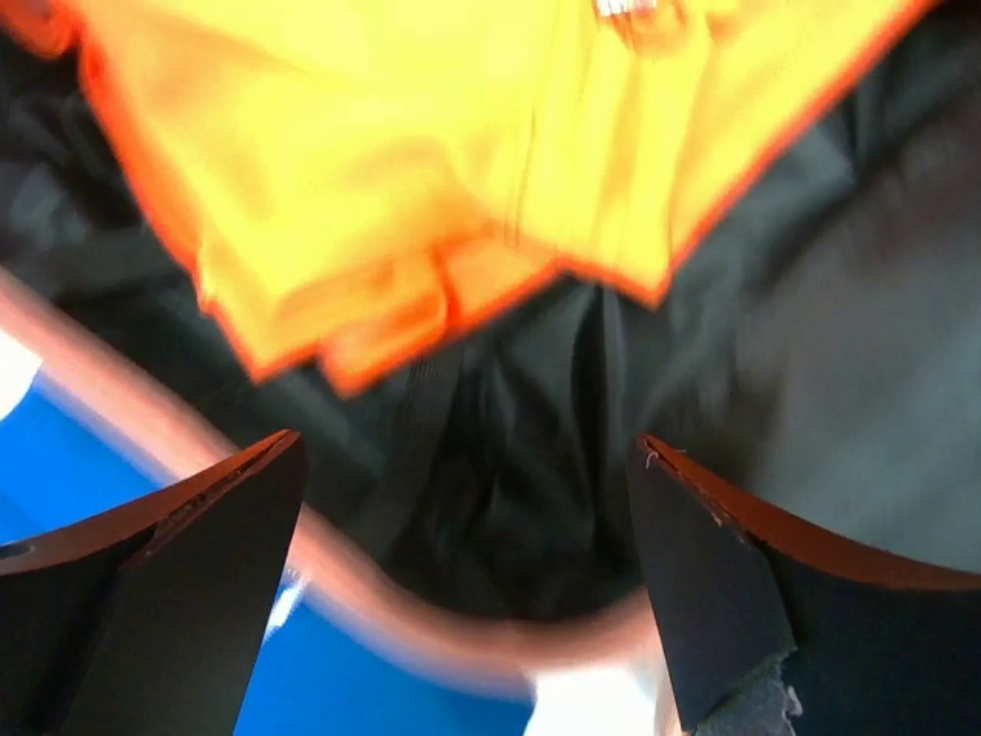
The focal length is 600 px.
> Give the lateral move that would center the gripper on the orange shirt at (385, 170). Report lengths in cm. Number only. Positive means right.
-3.7
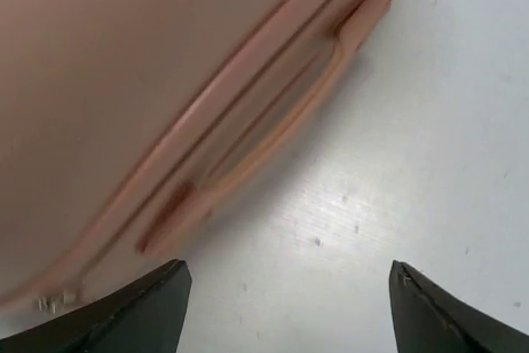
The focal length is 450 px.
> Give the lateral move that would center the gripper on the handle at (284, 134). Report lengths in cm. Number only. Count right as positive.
-0.8
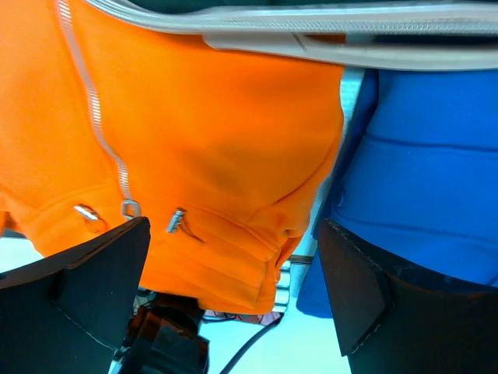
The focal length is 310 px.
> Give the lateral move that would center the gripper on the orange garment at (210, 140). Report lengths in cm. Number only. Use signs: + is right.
-1.9
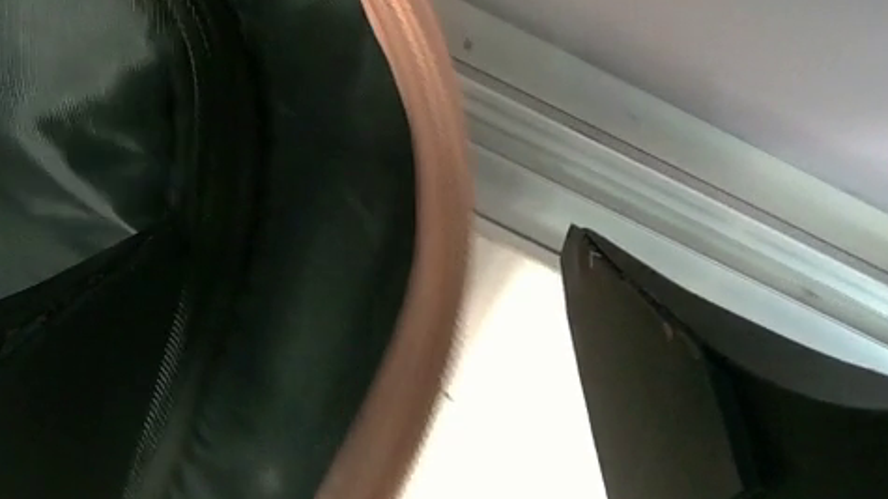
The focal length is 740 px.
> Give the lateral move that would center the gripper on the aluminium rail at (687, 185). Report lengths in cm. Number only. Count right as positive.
9.4
